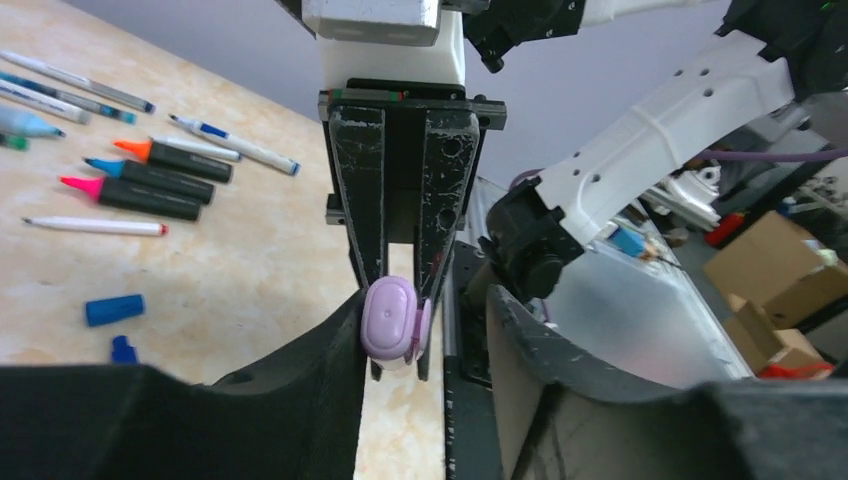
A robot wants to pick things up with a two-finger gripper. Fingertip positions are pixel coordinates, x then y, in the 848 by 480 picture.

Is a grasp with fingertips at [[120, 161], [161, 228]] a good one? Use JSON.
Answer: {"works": true}

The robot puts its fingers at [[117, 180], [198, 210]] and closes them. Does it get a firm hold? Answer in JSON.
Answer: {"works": false, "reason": "too_narrow"}

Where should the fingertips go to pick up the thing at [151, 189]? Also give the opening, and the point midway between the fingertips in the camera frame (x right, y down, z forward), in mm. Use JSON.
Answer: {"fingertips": [[121, 158], [122, 226]], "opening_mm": 86, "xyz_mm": [-260, -42, 359]}

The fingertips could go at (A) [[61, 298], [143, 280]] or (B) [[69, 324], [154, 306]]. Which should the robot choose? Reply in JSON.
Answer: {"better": "B", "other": "misses"}

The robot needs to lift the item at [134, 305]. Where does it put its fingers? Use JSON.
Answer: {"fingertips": [[106, 293], [121, 334]]}

